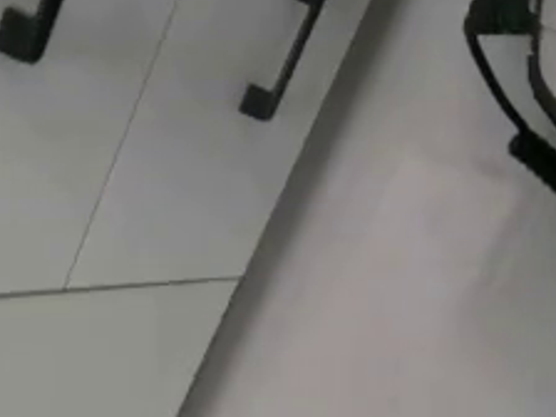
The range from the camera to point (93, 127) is 44.1 cm.
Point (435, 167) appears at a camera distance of 72.1 cm.
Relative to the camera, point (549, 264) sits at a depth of 67.3 cm.
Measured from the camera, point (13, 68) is 38.4 cm away.
